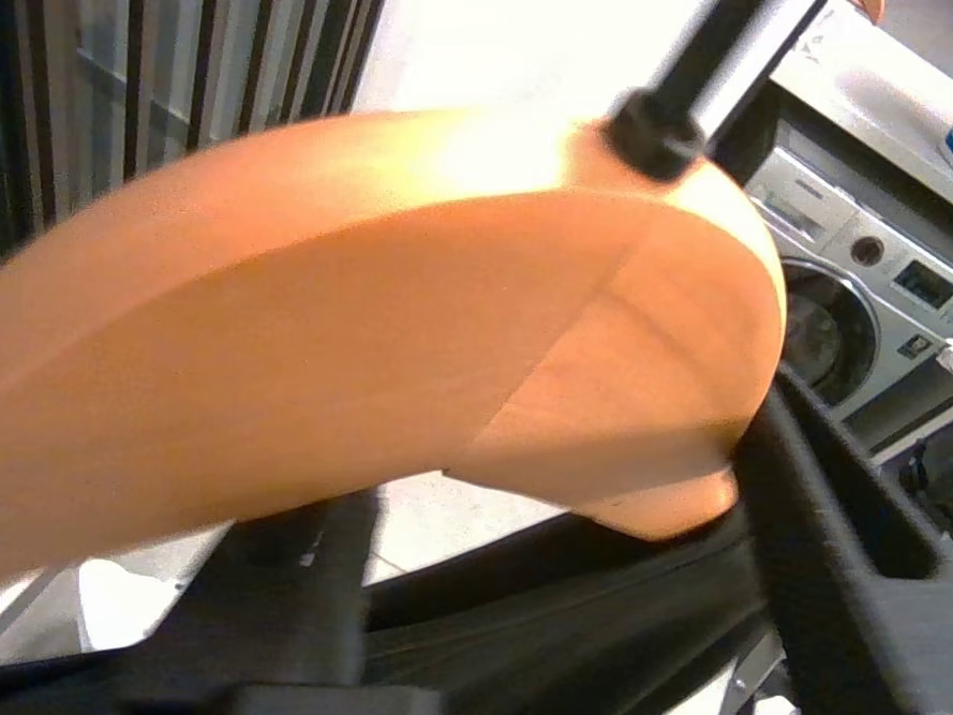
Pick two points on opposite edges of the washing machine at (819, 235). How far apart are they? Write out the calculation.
Real size ≈ 54.4 cm
Edges: (757, 165), (928, 358)
Apparent size = √((928 - 757)² + (358 - 165)²) = 258 px
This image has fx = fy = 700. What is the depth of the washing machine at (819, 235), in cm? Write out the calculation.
Distance = focal length × real size / apparent size = 700 × 54.4 / 258 = 147.6 cm
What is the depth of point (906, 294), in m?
1.398
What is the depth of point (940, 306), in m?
1.393
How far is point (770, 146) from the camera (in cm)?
137.2
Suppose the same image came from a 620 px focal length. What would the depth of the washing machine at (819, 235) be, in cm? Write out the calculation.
Distance = focal length × real size / apparent size = 620 × 54.4 / 258 = 130.7 cm
